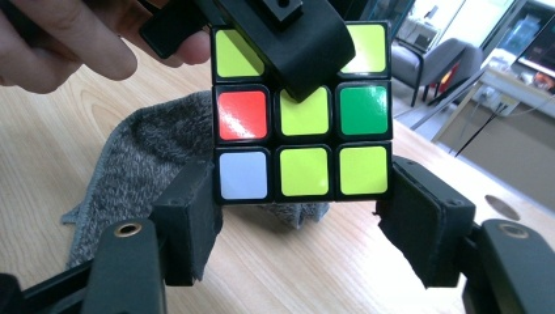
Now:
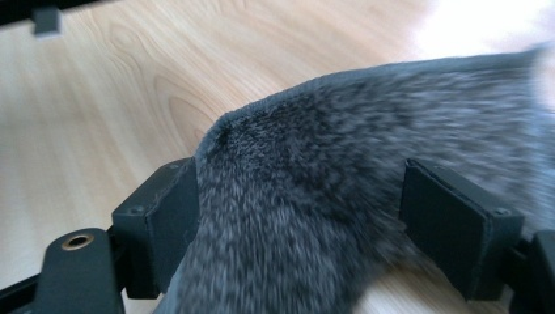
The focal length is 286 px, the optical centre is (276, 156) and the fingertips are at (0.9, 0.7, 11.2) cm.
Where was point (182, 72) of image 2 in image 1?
[105, 92]
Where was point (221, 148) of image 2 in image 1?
[133, 131]
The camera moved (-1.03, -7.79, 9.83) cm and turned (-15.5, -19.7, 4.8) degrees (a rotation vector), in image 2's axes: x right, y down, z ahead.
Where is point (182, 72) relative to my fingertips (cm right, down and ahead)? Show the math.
In image 1: (105, 92)
Lens distortion: small
Corrected for the turn = (105, 92) rotated by (15.5, 19.7, -4.8) degrees = (203, 29)
Disparity in y = 29 − 72 = -43 px
Pixels from centre = 29 − 156 = -127 px
Depth = (focal length × move down − pixels from centre × move ahead) ÷ disparity = (286 × (-7.79) − (-127) × 9.83) ÷ (-43) = (-2227.94 − (-1248.41)) ÷ (-43) = -979.53 ÷ (-43) = 22.8 cm
Right of the camera = (x − centre x) × depth ÷ focal length = (182 − 276) × 22.8 ÷ 286 = -7.5 cm
Down from the camera = (y − centre y) × depth ÷ focal length = (72 − 156) × 22.8 ÷ 286 = -6.7 cm
Offset = (right, down, depth) − fingertips = (-7.5, -6.7, 22.8) − (0.9, 0.7, 11.2) = (-8.4, -7.4, 11.6) cm
Between the fingers? no
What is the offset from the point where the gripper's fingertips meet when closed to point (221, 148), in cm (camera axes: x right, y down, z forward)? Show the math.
In image 1: (133, 131)
Lens distortion: small
Corrected for the turn = (133, 131) rotated by (15.5, 19.7, -4.8) degrees = (233, 63)
Disparity in y = 63 − 148 = -85 px
Pixels from centre = 63 − 156 = -93 px
Depth = (focal length × move down − pixels from centre × move ahead) ÷ disparity = (286 × (-7.79) − (-93) × 9.83) ÷ (-85) = (-2227.94 − (-914.19)) ÷ (-85) = -1313.75 ÷ (-85) = 15.5 cm
Right of the camera = (x − centre x) × depth ÷ focal length = (221 − 276) × 15.5 ÷ 286 = -3.0 cm
Down from the camera = (y − centre y) × depth ÷ focal length = (148 − 156) × 15.5 ÷ 286 = -0.4 cm
Offset = (right, down, depth) − fingertips = (-3.0, -0.4, 15.5) − (0.9, 0.7, 11.2) = (-3.9, -1.1, 4.3) cm
Between the fingers? no
